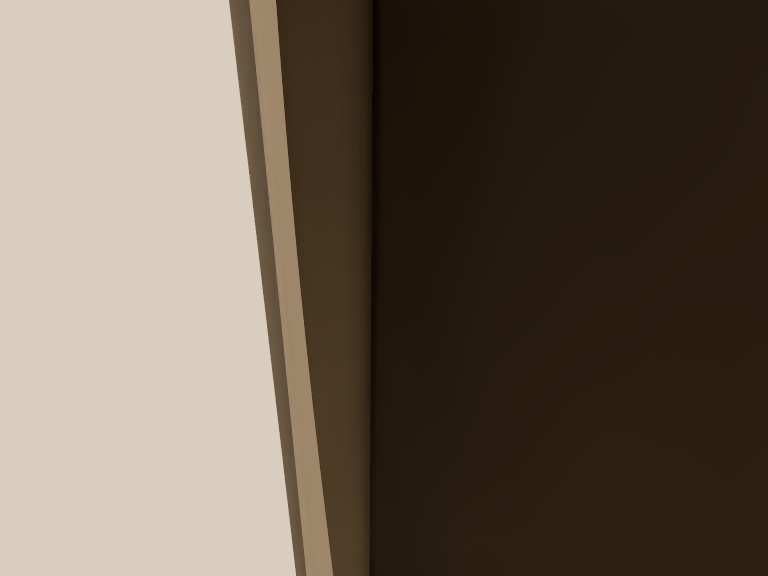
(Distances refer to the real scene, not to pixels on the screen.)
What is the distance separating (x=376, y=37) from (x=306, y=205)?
0.678 feet

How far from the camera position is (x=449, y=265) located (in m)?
0.35

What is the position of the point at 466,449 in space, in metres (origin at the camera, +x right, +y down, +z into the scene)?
(0.064, 0.126, 0.352)

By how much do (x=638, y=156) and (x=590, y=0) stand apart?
6.9 centimetres

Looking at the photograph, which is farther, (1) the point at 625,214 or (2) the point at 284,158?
(1) the point at 625,214

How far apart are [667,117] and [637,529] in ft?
0.52

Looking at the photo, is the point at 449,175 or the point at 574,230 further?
the point at 449,175

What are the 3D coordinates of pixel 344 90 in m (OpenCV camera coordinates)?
(-0.046, -0.228, 0.521)

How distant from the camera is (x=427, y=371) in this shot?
0.43 meters

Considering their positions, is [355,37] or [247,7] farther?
[355,37]

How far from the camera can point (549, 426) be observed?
236 mm

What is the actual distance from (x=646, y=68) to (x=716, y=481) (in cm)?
14.0

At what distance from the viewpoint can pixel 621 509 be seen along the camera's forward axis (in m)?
0.19

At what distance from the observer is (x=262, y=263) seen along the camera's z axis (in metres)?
0.59

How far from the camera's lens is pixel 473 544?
357 mm

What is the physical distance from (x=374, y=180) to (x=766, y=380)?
0.48 meters

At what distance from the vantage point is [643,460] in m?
0.17

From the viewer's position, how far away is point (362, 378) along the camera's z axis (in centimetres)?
71.6

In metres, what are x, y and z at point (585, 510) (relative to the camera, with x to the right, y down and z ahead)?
(0.095, 0.105, 0.213)

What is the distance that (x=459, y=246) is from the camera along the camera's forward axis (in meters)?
0.33

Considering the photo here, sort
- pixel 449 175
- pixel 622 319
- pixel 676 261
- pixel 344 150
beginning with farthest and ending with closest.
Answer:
pixel 344 150 → pixel 449 175 → pixel 622 319 → pixel 676 261

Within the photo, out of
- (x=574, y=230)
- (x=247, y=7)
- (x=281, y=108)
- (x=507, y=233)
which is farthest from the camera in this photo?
(x=247, y=7)

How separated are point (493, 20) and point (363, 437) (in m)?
0.67
